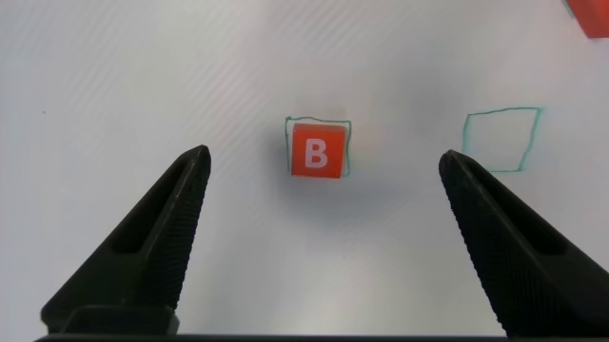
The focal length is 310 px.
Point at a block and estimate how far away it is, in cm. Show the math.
Pixel: (318, 139)
Edge pixels: (316, 177), (319, 125)
Apparent size = √((319 - 316)² + (177 - 125)²) = 52 px
Actual size ≈ 3.1 cm
Depth = focal length × actual size / apparent size = 310 × 3.1 / 52 = 18.5 cm
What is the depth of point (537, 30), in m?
0.165
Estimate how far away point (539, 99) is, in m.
0.178
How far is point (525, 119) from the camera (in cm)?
18.3
